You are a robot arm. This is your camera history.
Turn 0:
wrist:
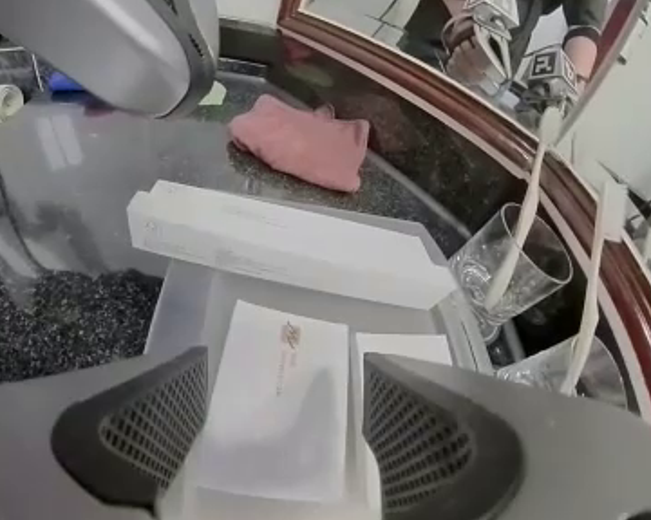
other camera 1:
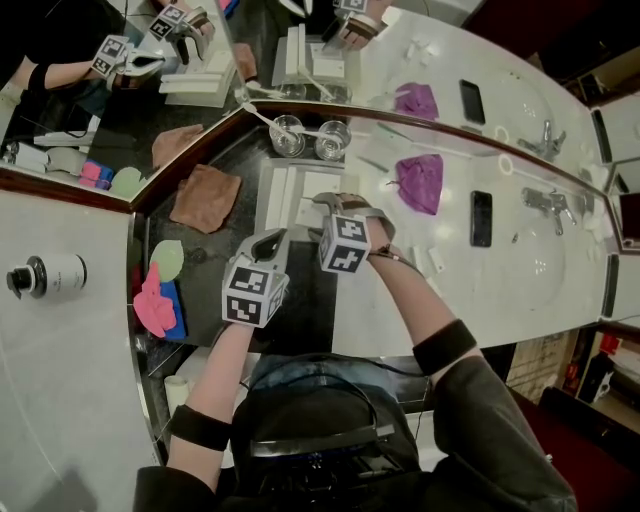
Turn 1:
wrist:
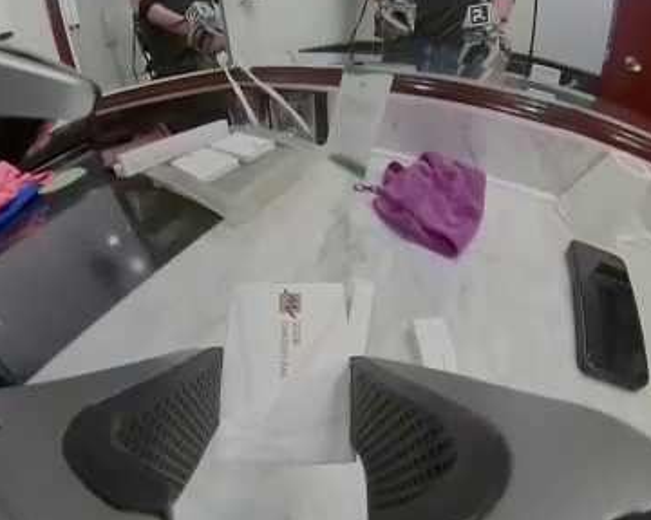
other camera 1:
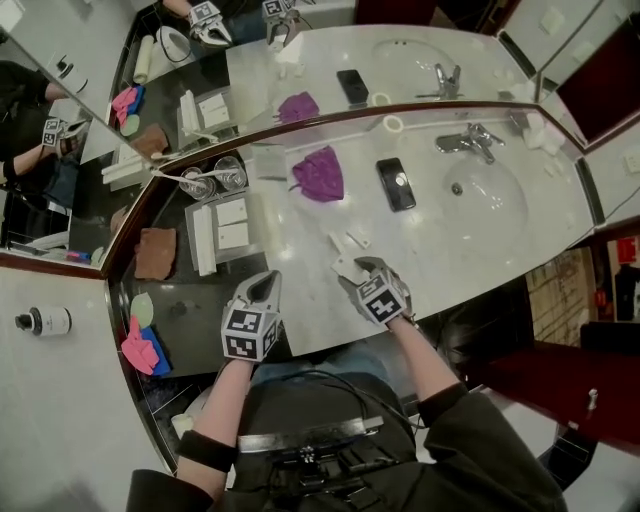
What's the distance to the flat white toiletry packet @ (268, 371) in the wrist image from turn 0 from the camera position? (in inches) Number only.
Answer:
4.8
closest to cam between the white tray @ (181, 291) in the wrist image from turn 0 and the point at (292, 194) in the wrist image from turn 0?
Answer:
white tray @ (181, 291) in the wrist image from turn 0
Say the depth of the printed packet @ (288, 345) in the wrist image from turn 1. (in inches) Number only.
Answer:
4.5
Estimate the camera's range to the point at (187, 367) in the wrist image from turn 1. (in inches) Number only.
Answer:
3.5
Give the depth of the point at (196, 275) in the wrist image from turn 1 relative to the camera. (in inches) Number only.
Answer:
10.2
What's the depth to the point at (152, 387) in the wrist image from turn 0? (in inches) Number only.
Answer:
3.0
